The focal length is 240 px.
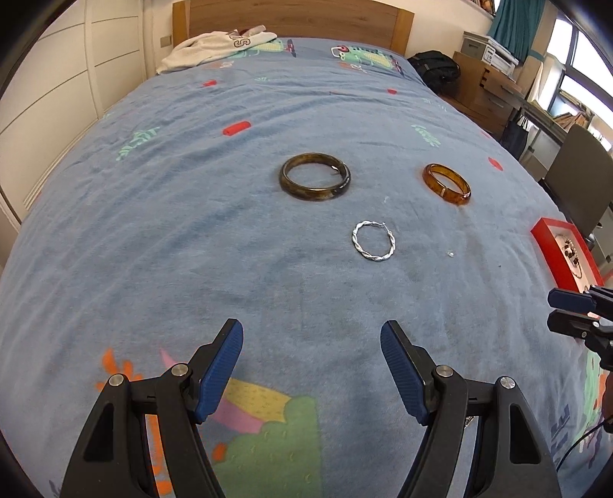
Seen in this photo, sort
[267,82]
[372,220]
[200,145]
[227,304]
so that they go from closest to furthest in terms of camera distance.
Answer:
[227,304]
[372,220]
[200,145]
[267,82]

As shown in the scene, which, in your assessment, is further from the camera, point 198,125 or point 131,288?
point 198,125

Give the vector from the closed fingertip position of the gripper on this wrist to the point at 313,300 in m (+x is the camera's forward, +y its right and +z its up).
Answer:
(0.038, 0.002, 0.007)

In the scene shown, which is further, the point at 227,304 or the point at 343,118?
the point at 343,118

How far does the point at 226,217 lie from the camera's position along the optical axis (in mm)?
199

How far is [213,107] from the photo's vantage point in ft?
1.140

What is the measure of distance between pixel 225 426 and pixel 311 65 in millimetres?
1007

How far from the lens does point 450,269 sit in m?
0.196

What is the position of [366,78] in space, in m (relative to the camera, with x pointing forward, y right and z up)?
(0.625, 0.191, 0.635)

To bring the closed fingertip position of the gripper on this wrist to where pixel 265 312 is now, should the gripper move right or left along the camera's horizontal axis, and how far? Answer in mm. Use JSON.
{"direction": "left", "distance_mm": 32}

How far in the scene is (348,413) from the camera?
0.424ft

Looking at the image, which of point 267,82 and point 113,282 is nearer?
point 113,282

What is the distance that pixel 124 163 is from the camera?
0.243m

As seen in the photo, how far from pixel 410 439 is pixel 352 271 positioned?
0.139 m

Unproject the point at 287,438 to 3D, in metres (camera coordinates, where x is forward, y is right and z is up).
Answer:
(0.116, -0.015, -0.110)

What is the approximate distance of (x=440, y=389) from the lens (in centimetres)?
6.4

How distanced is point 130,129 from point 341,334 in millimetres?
519

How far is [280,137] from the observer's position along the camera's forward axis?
11.33 inches

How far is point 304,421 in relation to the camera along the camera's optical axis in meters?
0.123

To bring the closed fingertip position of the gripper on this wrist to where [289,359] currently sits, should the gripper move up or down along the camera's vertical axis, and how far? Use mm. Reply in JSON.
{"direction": "down", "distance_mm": 30}

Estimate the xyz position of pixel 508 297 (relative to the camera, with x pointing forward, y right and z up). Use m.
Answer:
(0.184, 0.209, -0.038)

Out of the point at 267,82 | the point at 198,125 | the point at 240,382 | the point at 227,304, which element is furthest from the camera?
the point at 267,82

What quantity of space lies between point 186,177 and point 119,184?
10.6 centimetres

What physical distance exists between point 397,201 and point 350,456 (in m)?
0.238

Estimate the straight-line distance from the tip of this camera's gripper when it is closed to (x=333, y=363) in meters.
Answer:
0.040

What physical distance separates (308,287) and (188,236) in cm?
11.2

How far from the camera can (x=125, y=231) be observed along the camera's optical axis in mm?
177
